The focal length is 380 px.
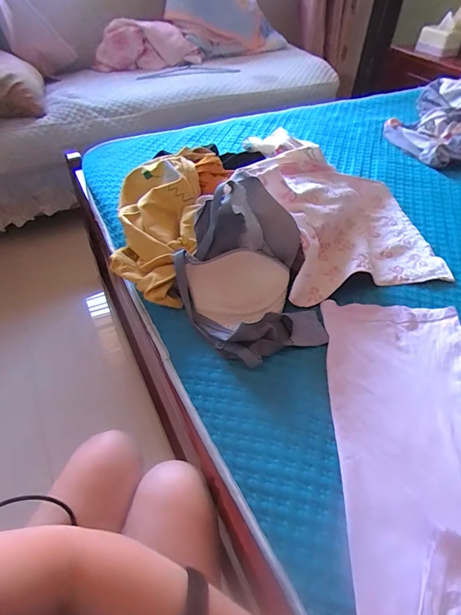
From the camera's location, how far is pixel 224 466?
0.48 metres

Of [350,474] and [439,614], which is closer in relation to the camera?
[439,614]

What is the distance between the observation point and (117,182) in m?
0.87

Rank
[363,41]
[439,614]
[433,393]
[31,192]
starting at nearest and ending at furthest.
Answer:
1. [439,614]
2. [433,393]
3. [31,192]
4. [363,41]

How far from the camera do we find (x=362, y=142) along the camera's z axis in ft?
3.58

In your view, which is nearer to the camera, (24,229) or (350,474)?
(350,474)

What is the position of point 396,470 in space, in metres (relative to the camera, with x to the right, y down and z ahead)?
(0.196, 0.193, 0.448)

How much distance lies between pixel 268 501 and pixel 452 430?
257 millimetres

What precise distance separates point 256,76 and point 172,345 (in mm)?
1475

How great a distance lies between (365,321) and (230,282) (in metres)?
0.23

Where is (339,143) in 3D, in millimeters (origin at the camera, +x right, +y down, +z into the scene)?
(311, -467, 1080)

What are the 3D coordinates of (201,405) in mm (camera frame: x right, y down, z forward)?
(-41, 138, 533)

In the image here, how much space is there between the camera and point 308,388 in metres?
0.53

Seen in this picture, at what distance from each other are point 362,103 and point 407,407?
113.7 cm

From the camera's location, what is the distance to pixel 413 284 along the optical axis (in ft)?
2.25

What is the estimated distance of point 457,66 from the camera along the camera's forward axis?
1.72 meters

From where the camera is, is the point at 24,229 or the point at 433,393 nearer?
the point at 433,393

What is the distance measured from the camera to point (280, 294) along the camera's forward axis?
2.027 ft

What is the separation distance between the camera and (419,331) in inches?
23.99

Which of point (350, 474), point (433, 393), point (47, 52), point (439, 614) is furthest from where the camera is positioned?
point (47, 52)

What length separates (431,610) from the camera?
1.155 feet

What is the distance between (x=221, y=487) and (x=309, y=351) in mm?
228

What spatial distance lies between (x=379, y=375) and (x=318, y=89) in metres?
1.44
